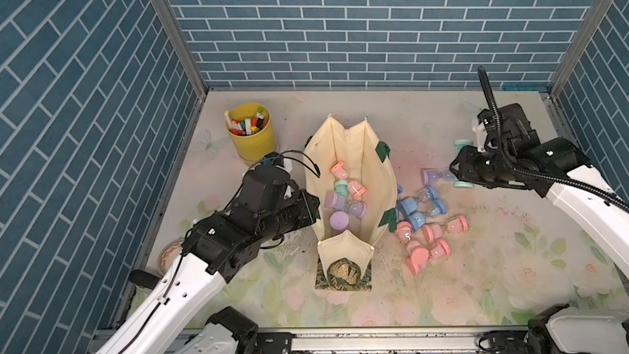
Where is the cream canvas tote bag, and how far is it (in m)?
(352, 178), 1.003 m
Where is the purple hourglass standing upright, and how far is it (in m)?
(339, 220), 0.831 m
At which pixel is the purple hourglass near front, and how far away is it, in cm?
(357, 208), 91.4 cm
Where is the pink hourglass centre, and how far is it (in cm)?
(356, 190), 93.6 cm
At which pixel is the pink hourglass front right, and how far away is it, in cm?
(460, 222), 90.2 cm
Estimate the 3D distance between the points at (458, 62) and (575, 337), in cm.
80.3
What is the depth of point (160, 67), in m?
1.025
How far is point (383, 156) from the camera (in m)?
0.813
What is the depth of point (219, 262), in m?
0.484
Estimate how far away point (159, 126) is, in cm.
102.6
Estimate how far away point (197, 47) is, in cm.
112.9
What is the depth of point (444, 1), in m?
1.028
